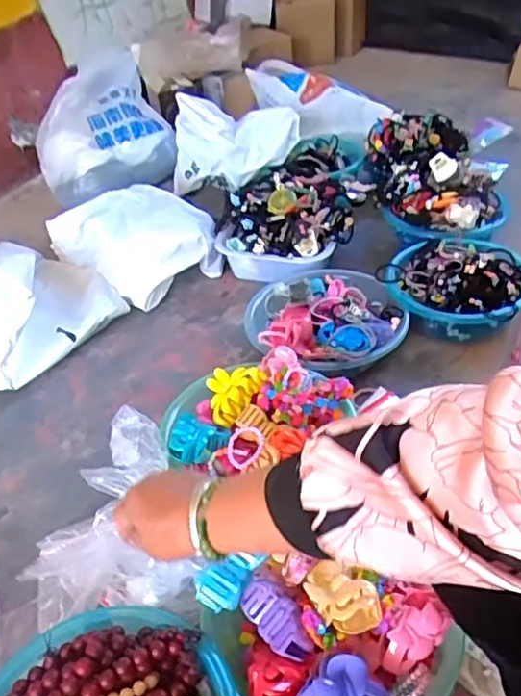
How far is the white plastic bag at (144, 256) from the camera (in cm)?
107.1
